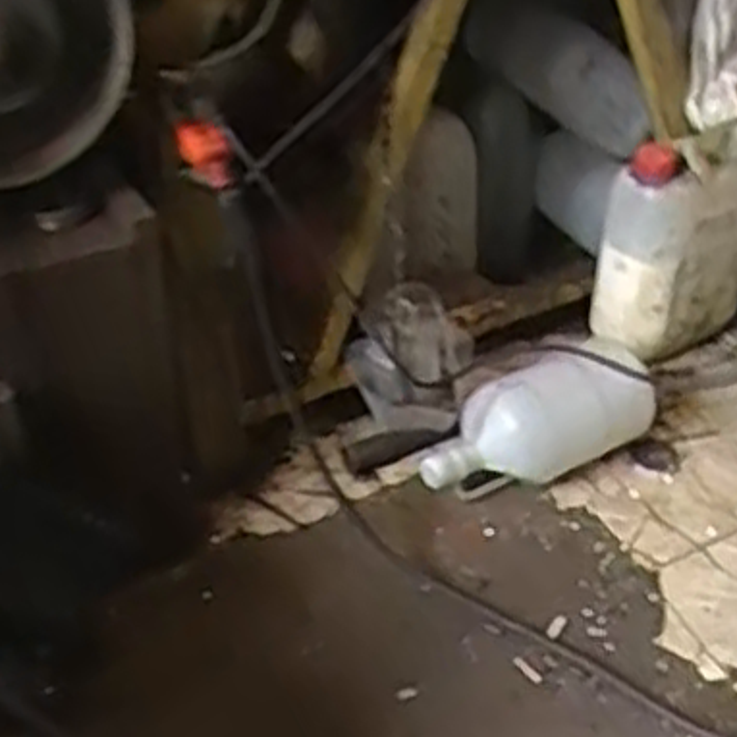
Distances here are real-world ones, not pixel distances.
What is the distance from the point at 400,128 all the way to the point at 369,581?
1.510 ft

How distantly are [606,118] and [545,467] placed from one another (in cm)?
54.8

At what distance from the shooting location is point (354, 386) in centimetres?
142.8

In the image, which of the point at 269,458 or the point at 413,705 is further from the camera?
the point at 269,458

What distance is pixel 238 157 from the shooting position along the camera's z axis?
1083 millimetres

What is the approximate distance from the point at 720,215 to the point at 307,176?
0.525 meters

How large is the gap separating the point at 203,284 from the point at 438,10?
36.5 cm

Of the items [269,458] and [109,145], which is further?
[269,458]

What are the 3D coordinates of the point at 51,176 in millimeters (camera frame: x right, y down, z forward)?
(-272, -165, 1070)

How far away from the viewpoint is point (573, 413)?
4.296 ft

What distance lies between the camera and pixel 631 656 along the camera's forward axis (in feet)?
3.732

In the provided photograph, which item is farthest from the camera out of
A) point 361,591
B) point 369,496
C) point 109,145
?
point 369,496

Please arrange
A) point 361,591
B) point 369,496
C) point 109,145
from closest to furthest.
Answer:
point 109,145 → point 361,591 → point 369,496

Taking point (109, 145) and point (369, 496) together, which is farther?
point (369, 496)

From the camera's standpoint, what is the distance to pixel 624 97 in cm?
159.1

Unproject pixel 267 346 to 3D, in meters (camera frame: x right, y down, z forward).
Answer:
(-0.104, -0.023, 1.280)

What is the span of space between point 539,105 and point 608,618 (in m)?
0.725

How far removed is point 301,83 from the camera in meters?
1.695

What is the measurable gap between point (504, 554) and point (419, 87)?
480mm

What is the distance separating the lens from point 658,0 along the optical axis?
1474 mm

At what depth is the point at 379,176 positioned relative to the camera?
129.6 centimetres

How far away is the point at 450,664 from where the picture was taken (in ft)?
3.695

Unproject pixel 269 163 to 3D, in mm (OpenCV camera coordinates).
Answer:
(-88, -182, 1113)
